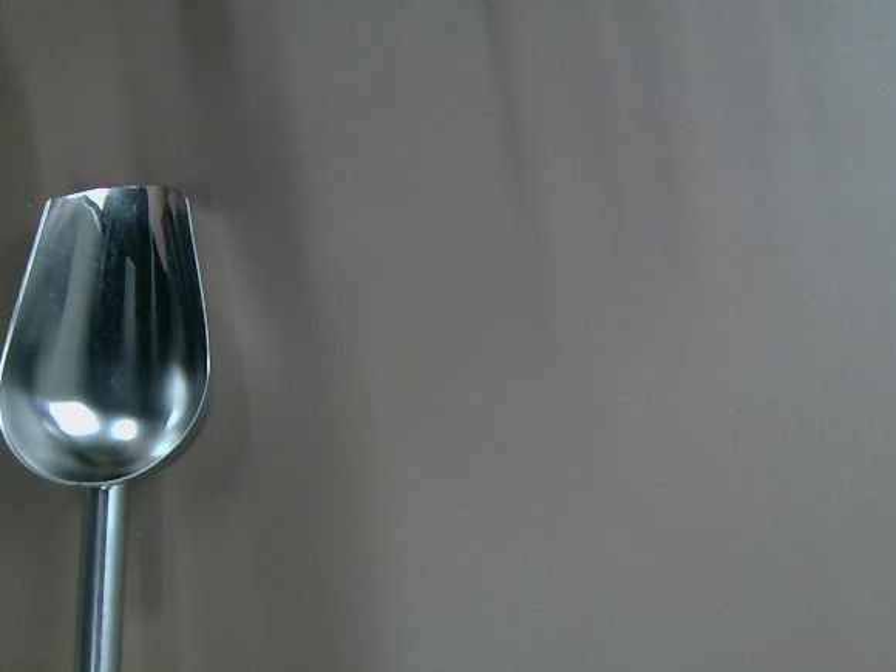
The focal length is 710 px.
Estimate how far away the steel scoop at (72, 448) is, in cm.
31.6
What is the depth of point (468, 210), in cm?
36.3
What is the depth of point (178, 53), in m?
0.36
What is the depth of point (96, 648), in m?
0.31
